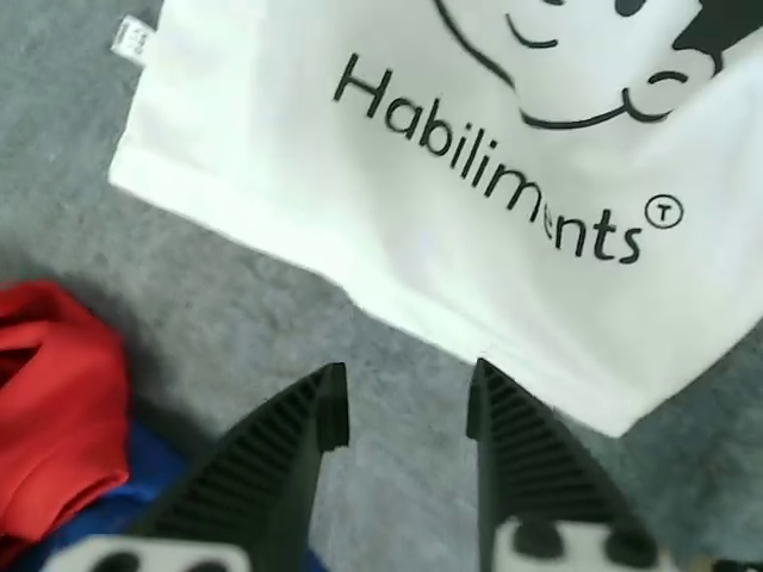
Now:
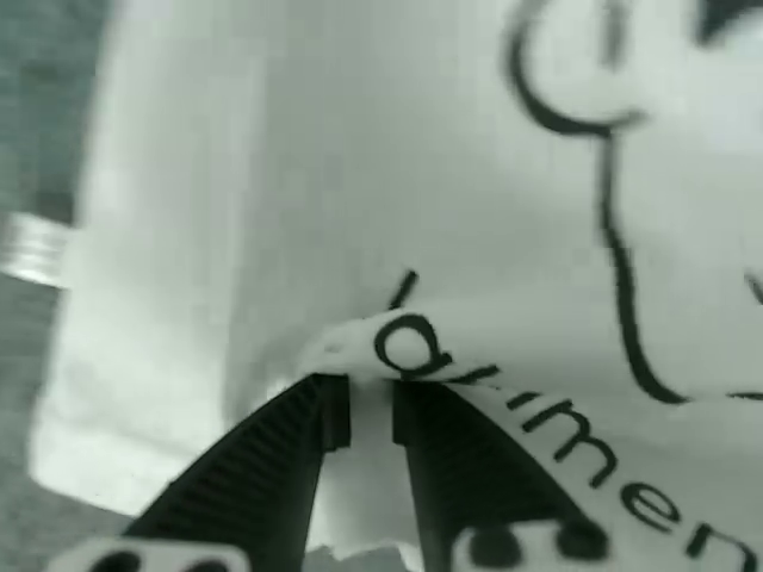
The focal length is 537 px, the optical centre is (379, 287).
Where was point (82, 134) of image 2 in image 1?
out of view
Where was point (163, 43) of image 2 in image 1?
out of view
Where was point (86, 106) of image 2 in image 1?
out of view
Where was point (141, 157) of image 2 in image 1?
out of view
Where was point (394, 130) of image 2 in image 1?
out of view
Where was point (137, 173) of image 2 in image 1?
out of view
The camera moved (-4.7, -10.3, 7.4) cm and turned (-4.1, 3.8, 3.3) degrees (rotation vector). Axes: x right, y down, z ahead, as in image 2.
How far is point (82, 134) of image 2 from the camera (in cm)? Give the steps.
In image 1: out of view, so can't triangulate
Depth ≈ 12.4 cm
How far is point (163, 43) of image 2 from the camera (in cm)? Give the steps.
In image 1: out of view, so can't triangulate
Depth ≈ 11.6 cm
